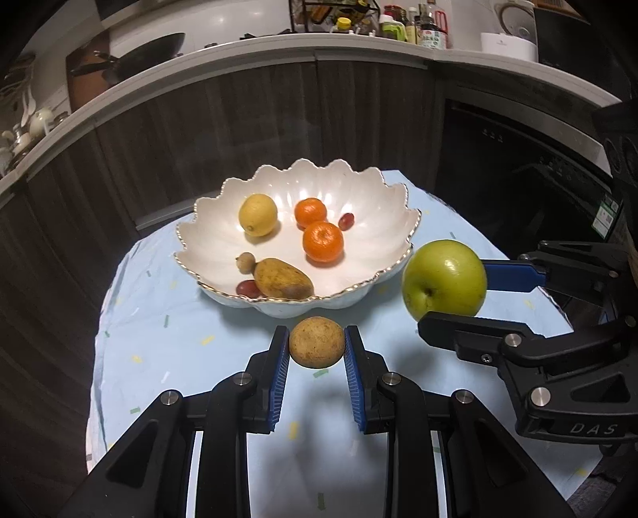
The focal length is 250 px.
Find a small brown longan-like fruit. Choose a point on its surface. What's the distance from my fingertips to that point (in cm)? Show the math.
Where the fingertips would meet: at (315, 335), depth ≈ 13.1 cm
Small brown longan-like fruit: at (316, 342), depth ≈ 10.5 cm
Ahead = object depth - fingertip depth = 10.5 - 13.1 = -2.6 cm
Right of the fingertips ≈ 0.0 cm
Down from the fingertips ≈ -0.4 cm
Straight-line distance = sqrt(ahead^2 + right^2 + down^2) = sqrt((-2.6)^2 + 0.0^2 + (-0.4)^2) = 2.6 cm
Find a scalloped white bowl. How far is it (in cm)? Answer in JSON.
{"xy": [207, 223], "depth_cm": 30.5}
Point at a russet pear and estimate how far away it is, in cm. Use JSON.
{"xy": [282, 279], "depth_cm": 21.1}
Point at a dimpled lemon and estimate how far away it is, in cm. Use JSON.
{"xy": [257, 214], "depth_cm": 29.7}
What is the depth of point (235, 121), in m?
0.495
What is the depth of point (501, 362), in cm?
6.8
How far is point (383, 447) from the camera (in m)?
0.145
